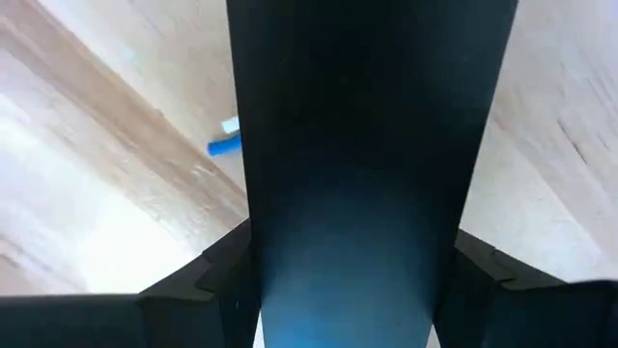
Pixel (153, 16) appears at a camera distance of 10.8 centimetres.
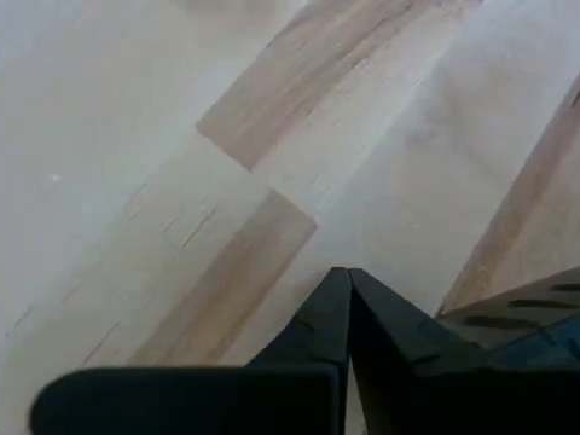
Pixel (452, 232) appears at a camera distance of 10.4 centimetres.
